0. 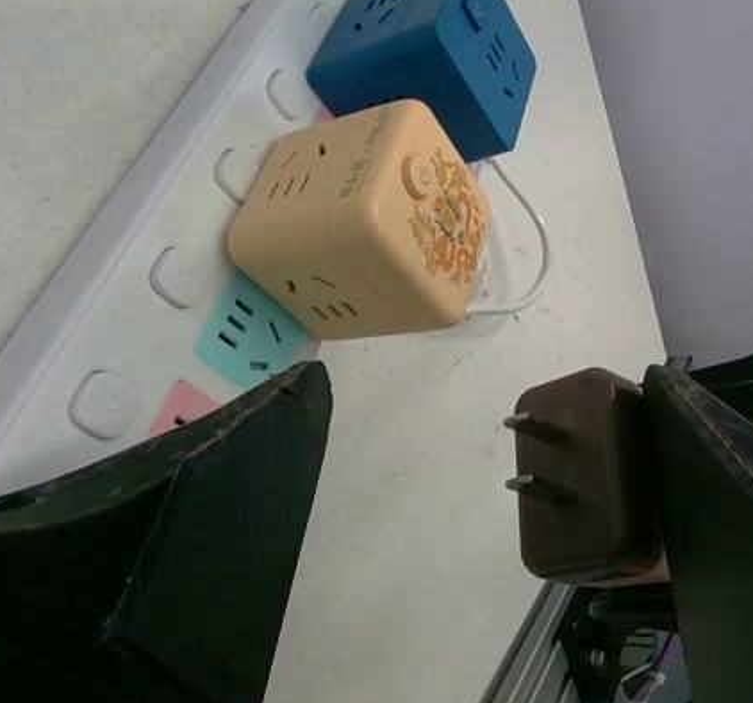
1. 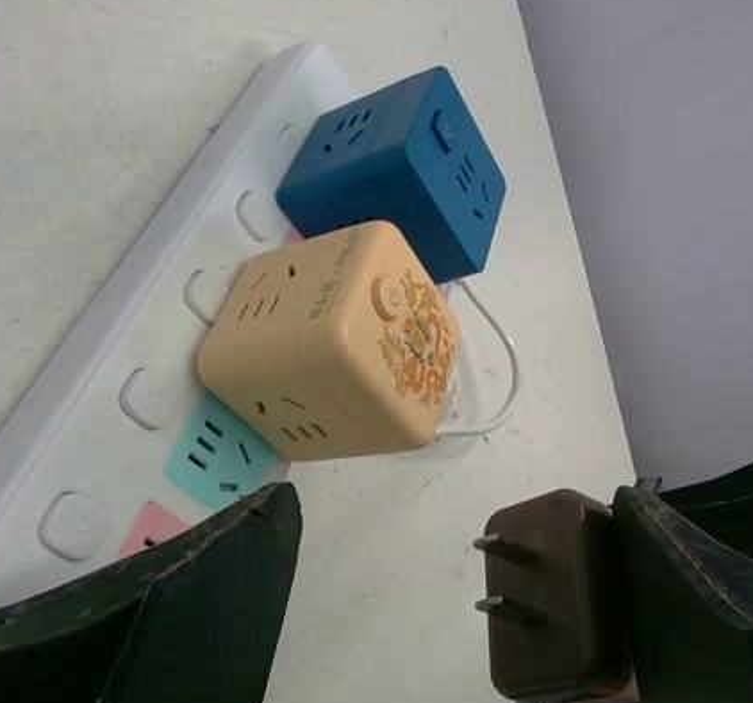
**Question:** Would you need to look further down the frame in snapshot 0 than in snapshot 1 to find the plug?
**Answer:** no

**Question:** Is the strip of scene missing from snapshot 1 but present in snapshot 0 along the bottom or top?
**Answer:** bottom

